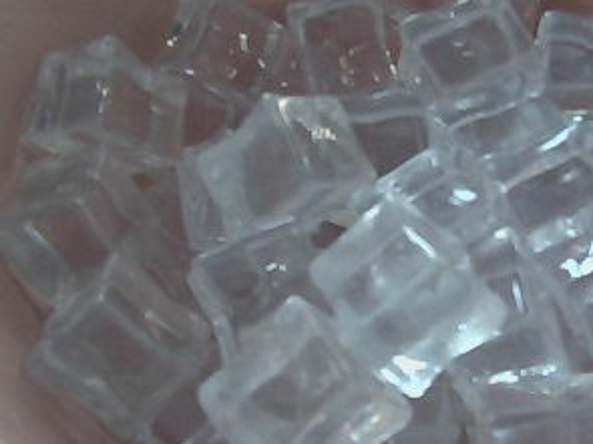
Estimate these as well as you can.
Prompt: Estimate depth: pixel column 1, row 189. Report lengths in millimetres. Answer in a sentence.
Response: Measured from the camera, pixel column 1, row 189 is 196 mm away.

Prompt: Between pixel column 169, row 228 and pixel column 224, row 342, which is further from where the shot was taken? Answer in a sentence.
Response: Comparing pixel column 169, row 228 and pixel column 224, row 342, the more distant object is pixel column 169, row 228.

Prompt: What distance separates pixel column 169, row 228 from pixel column 220, row 111 in millimetres? Answer in a sentence.
Response: Taking depth into account, pixel column 169, row 228 and pixel column 220, row 111 are 35 mm apart.

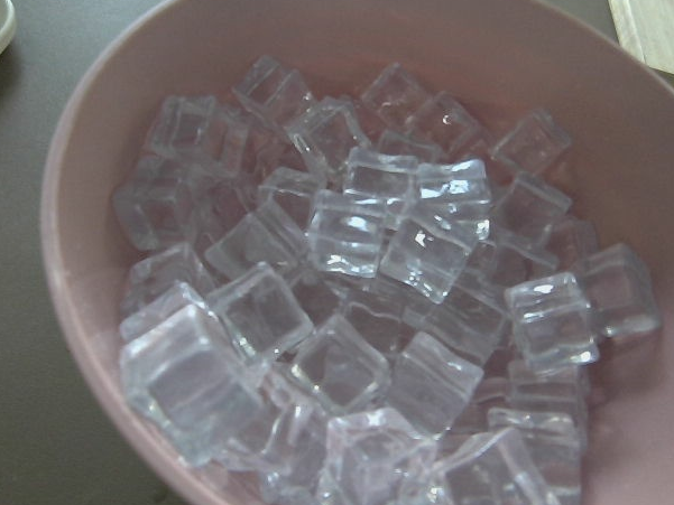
Prompt: Estimate depth: pixel column 479, row 77. Report lengths in millimetres. Answer in a sentence.
Response: Measured from the camera, pixel column 479, row 77 is 233 mm away.

Prompt: Between pixel column 95, row 354 and pixel column 31, row 383, which is further from where the shot was taken? Answer in a sentence.
Response: Comparing pixel column 95, row 354 and pixel column 31, row 383, the more distant object is pixel column 31, row 383.

Prompt: What distance separates pixel column 479, row 77 from pixel column 125, row 422 in millimetres? Answer in a sentence.
Response: Taking depth into account, pixel column 479, row 77 and pixel column 125, row 422 are 201 mm apart.

